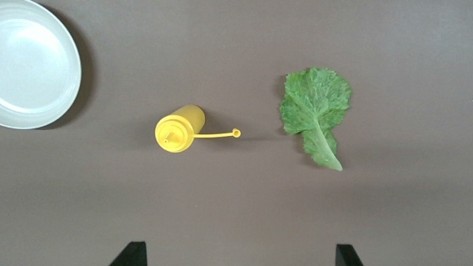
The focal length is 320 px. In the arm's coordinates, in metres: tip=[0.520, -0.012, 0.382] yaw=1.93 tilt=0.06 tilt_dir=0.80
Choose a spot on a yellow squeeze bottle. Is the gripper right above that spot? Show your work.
Yellow squeeze bottle: pixel (176, 130)
Going straight down, the gripper lands at: (250, 130)
Error right in the picture ≈ -0.086 m
Error up in the picture ≈ 0.027 m
Picture right, in the arm's axes = (cos(yaw), sin(yaw)) = (cos(1.93), sin(1.93)) = (-0.352, 0.936)
Picture up, in the arm's axes = (-sin(yaw), cos(yaw)) = (-0.936, -0.352)
Move = error right · picture right + error up · picture up = -0.086 · (-0.352, 0.936) + 0.027 · (-0.936, -0.352) = (0.005, -0.090) m
Target = tip + move = (0.520, -0.012) + (0.005, -0.090) = (0.525, -0.102) m
Length of the move = √(0.005² + (-0.090)²) = 0.090 m
Lined up (within 0.02 m)? 0.090 ≥ 0.02, so no
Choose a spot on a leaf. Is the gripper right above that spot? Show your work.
Leaf: pixel (316, 101)
Going straight down, the gripper lands at: (250, 130)
Error right in the picture ≈ 0.106 m
Error up in the picture ≈ 0.049 m
Picture right, in the arm's axes = (cos(yaw), sin(yaw)) = (cos(1.93), sin(1.93)) = (-0.352, 0.936)
Picture up, in the arm's axes = (-sin(yaw), cos(yaw)) = (-0.936, -0.352)
Move = error right · picture right + error up · picture up = 0.106 · (-0.352, 0.936) + 0.049 · (-0.936, -0.352) = (-0.083, 0.082) m
Target = tip + move = (0.520, -0.012) + (-0.083, 0.082) = (0.437, 0.070) m
Length of the move = √((-0.083)² + 0.082²) = 0.117 m
Lined up (within 0.02 m)? 0.117 ≥ 0.02, so no
